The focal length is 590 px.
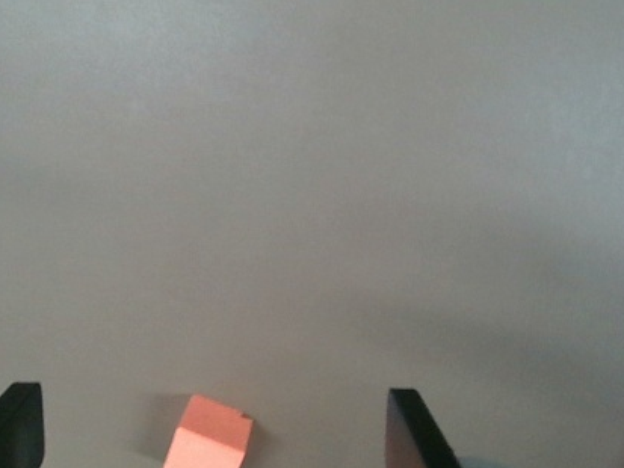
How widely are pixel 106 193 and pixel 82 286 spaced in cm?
9.0

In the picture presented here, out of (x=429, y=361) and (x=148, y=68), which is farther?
(x=429, y=361)

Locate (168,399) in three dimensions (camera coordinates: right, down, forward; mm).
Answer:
(-135, 154, 546)

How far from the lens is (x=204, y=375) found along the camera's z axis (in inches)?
21.25

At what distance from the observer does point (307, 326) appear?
528mm

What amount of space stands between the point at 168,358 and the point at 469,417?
0.274 meters

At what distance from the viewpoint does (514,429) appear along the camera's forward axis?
545 mm

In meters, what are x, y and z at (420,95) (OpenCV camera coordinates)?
(0.088, -0.114, 0.484)

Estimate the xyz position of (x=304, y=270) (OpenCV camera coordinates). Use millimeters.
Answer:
(-8, 32, 517)

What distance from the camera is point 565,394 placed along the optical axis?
21.16 inches

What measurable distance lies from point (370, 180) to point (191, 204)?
0.156 metres

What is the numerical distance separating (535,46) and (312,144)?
0.634 ft

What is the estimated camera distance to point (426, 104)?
0.486 m

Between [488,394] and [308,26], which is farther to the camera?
[488,394]

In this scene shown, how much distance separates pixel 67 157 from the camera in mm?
498

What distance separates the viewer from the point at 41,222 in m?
0.511

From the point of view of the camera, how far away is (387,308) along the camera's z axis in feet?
1.716

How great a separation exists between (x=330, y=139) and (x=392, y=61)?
81 mm

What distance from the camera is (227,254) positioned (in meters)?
0.515

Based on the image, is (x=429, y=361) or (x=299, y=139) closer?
(x=299, y=139)

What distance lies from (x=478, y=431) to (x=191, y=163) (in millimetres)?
347
